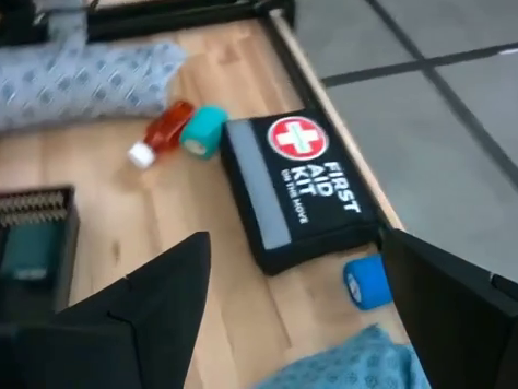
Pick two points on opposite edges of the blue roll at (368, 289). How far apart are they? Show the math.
Physical size ≈ 4.6 cm
Edges: (360, 260), (373, 307)
Size in pixels = √((373 − 360)² + (307 − 260)²) = 49 px
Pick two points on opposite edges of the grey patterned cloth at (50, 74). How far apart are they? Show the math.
Physical size ≈ 9.9 cm
Edges: (47, 44), (57, 123)
Size in pixels = √((57 − 47)² + (123 − 44)²) = 80 px
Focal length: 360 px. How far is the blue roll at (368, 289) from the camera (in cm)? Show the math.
Distance = focal length × physical size / size in pixels = 360 × 4.6 / 49 = 33.8 cm
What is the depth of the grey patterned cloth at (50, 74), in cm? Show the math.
Distance = focal length × physical size / size in pixels = 360 × 9.9 / 80 = 44.5 cm
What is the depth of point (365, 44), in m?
1.98
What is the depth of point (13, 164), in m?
0.44
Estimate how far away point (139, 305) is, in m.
0.06
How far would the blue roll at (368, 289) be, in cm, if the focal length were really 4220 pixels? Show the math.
Distance = focal length × physical size / size in pixels = 4220 × 4.6 / 49 = 396.2 cm
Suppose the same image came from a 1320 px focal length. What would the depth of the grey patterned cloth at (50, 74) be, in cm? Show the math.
Distance = focal length × physical size / size in pixels = 1320 × 9.9 / 80 = 163.3 cm
